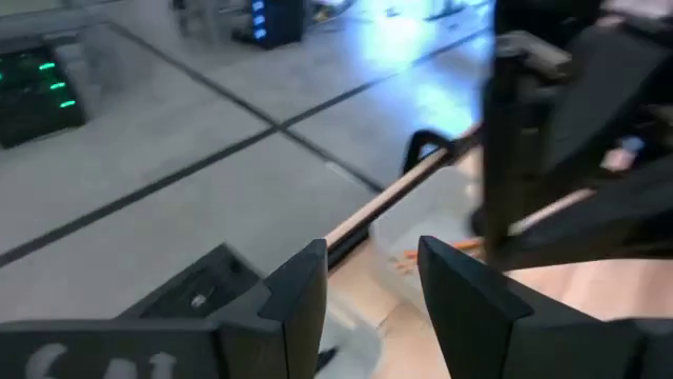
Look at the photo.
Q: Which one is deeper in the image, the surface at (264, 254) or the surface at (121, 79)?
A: the surface at (121, 79)
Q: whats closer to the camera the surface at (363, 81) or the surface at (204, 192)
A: the surface at (204, 192)
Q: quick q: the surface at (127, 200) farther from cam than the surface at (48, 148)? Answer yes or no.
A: no
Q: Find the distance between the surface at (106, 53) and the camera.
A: 259 cm
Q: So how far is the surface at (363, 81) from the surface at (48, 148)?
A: 218 cm
